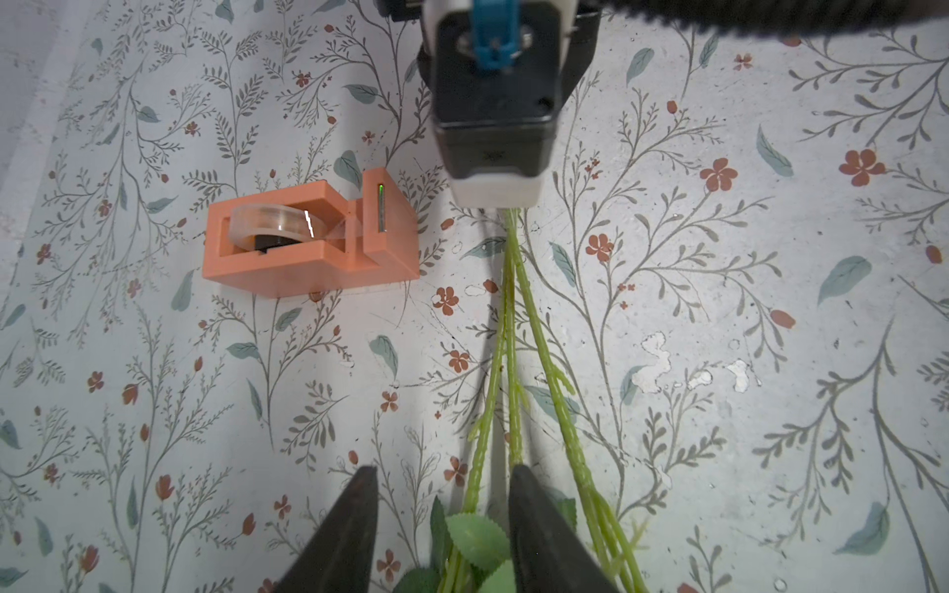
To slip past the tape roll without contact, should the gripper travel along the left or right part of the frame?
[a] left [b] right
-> b
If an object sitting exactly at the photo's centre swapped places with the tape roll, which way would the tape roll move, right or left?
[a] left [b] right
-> b
